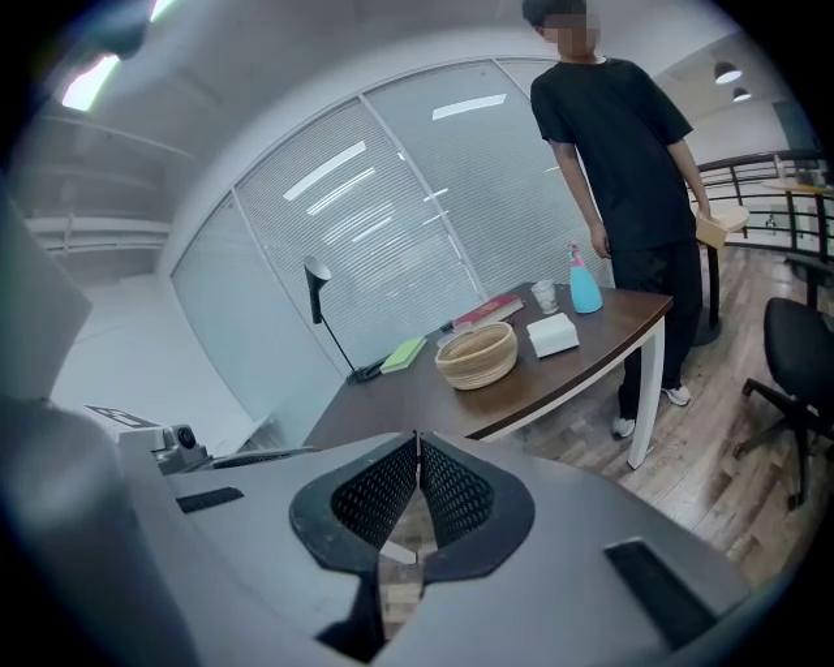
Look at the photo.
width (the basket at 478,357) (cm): 18.6
